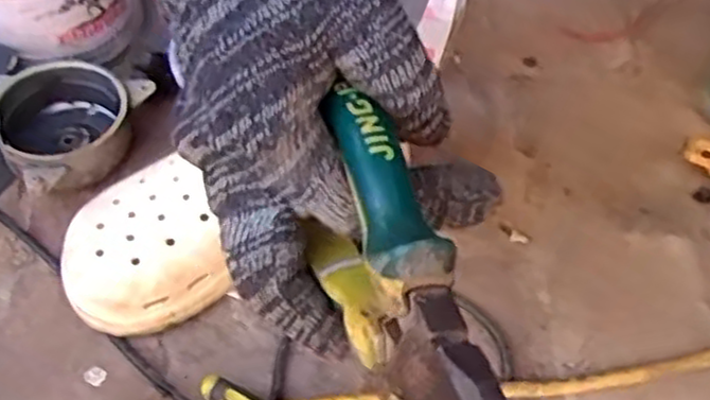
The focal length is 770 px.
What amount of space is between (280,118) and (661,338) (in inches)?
13.99

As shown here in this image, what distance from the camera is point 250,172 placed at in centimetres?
24.8

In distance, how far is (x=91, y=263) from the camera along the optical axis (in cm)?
45.7

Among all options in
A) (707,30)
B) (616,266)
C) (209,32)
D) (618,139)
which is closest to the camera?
(209,32)

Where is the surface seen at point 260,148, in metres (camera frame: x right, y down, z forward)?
(-0.030, -0.016, 0.241)

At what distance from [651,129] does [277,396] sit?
361 millimetres

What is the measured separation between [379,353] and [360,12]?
0.10 m

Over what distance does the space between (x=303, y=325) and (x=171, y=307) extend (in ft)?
0.78

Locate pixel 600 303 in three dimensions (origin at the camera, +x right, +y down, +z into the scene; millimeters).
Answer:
(155, 67, 517)

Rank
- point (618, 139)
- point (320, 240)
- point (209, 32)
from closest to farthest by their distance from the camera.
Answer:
1. point (209, 32)
2. point (320, 240)
3. point (618, 139)

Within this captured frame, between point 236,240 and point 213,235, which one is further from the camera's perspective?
point 213,235

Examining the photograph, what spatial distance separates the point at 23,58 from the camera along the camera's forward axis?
574 mm

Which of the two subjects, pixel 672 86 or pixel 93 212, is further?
pixel 672 86

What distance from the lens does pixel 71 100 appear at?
1.899 ft

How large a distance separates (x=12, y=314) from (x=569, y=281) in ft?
1.21

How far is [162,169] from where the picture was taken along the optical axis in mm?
501

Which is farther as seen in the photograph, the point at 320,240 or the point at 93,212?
the point at 93,212

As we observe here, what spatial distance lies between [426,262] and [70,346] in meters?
0.34

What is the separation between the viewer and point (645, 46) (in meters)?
0.67

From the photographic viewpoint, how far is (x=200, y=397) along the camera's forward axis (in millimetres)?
452

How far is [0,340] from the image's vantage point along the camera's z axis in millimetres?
472

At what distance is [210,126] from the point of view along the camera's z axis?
247 millimetres

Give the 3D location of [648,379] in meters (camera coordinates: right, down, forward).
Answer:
(0.173, 0.108, 0.483)
